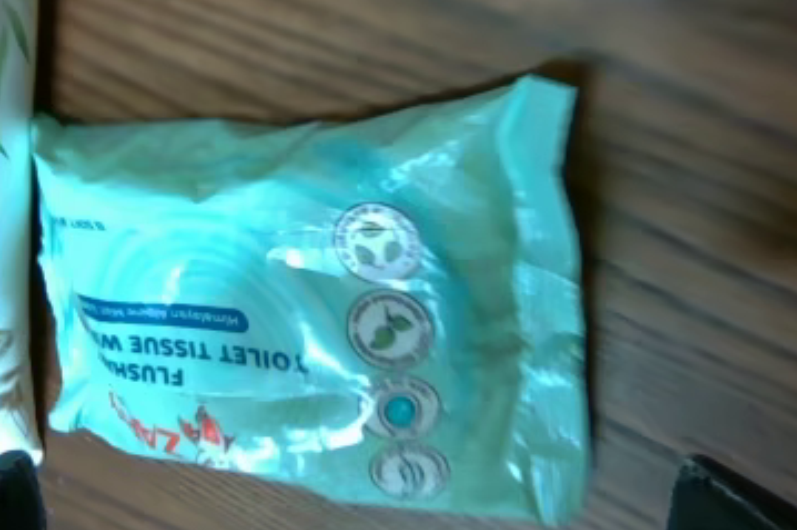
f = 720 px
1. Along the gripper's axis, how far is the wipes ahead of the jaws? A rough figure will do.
About 3 centimetres.
